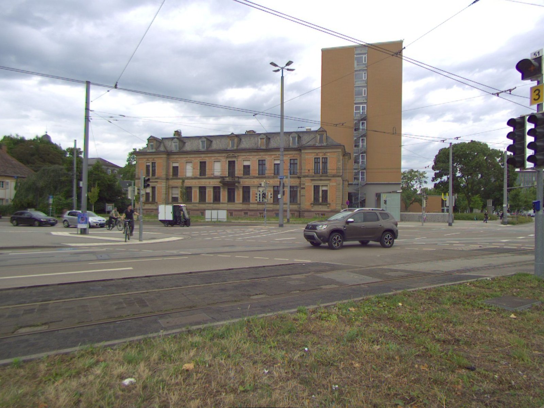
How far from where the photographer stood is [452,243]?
14.3m

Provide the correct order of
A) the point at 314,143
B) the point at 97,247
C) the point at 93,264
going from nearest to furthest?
the point at 93,264 < the point at 97,247 < the point at 314,143

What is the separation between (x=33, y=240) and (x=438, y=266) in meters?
15.5

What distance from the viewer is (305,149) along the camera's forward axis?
51655 mm

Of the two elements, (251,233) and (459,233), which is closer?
(251,233)

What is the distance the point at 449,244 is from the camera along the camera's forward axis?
1402cm

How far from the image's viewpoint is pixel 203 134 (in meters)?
59.7

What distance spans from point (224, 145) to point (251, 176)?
22.6ft

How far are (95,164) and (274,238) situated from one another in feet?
181

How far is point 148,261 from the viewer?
9.14m

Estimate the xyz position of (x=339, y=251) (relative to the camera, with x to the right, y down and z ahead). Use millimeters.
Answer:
(2422, 1623, 12026)

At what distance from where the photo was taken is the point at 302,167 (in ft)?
170

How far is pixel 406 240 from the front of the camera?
1680 cm

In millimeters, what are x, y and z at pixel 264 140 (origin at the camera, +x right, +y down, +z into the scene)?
(-1258, -9884, 54677)

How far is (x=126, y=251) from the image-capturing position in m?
11.3

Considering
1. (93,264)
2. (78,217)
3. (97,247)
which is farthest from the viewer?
(78,217)

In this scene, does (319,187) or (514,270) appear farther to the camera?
(319,187)

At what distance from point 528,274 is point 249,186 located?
4843 centimetres

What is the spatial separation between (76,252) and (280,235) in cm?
1054

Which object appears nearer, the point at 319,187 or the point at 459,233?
the point at 459,233

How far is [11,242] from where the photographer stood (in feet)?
43.9

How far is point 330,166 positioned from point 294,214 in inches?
351

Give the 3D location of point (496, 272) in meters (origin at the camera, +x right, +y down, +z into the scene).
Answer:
(5.02, 1.48, 7.51)
